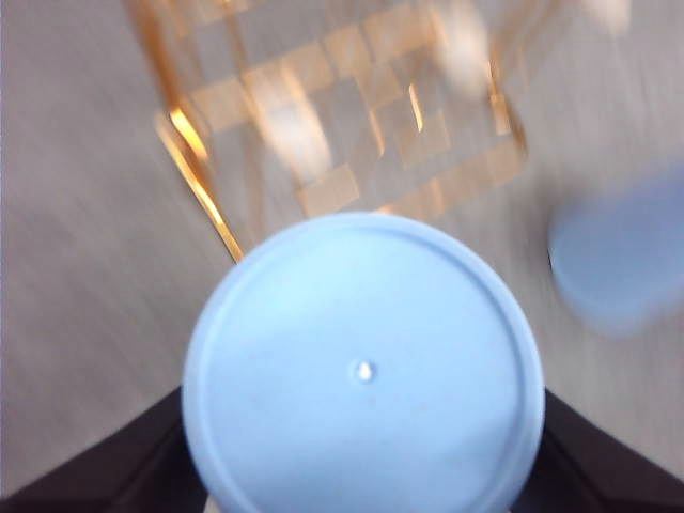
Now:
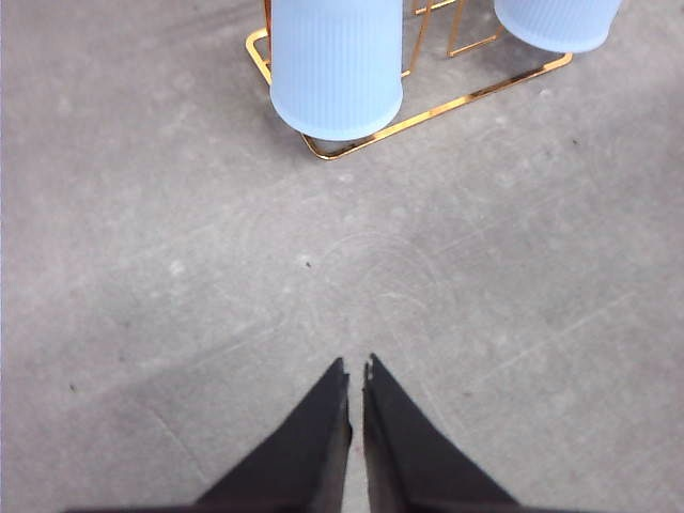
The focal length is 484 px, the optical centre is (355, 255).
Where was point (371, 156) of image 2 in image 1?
hidden
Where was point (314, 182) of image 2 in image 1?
hidden
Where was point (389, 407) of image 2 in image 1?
on the gripper
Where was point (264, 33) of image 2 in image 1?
[201, 145]
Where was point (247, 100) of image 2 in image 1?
[183, 234]
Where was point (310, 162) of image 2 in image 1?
hidden
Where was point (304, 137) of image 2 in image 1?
hidden
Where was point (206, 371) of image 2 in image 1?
out of view
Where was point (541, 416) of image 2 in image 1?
out of view
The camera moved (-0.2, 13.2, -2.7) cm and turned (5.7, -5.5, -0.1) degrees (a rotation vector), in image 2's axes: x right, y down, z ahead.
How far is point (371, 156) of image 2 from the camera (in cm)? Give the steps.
Match in image 1: hidden, so can't triangulate
Depth ≈ 34.3 cm
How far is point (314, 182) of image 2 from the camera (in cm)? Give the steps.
Match in image 1: hidden, so can't triangulate
Depth ≈ 33.2 cm
